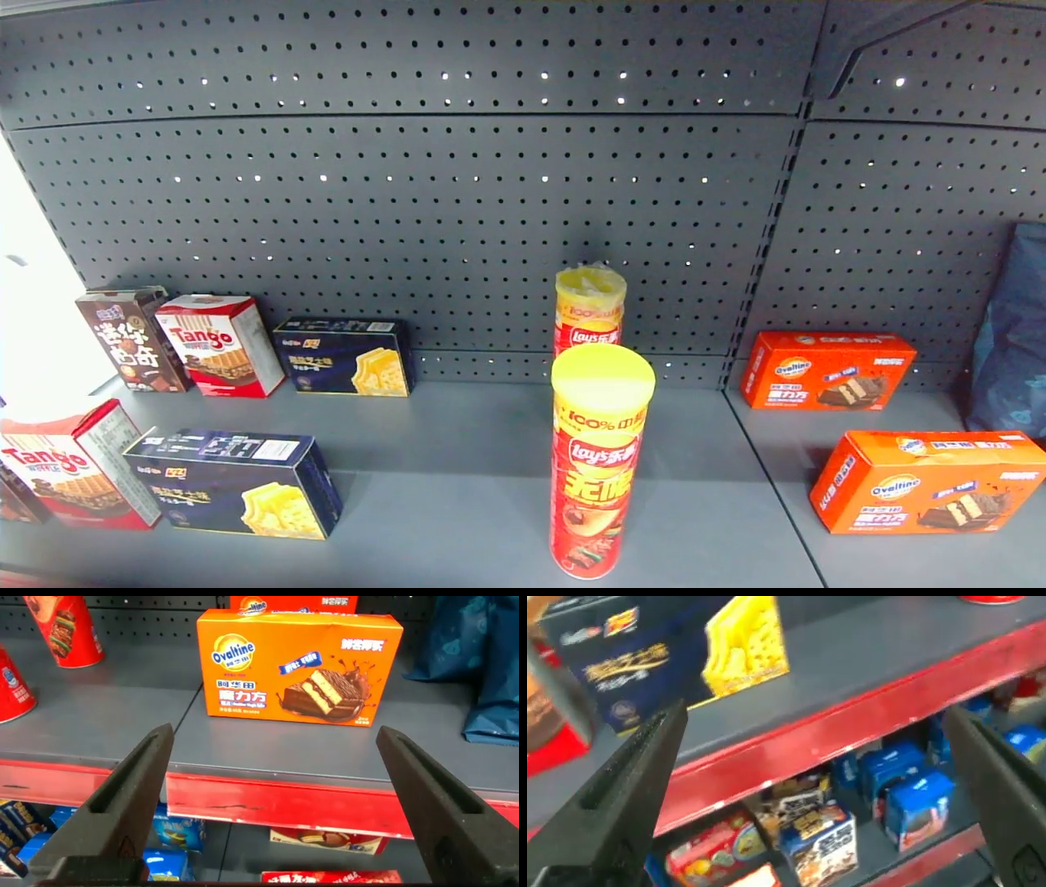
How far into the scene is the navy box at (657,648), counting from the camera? About 242 mm
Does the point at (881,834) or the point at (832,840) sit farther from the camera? The point at (881,834)
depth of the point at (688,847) About 567 mm
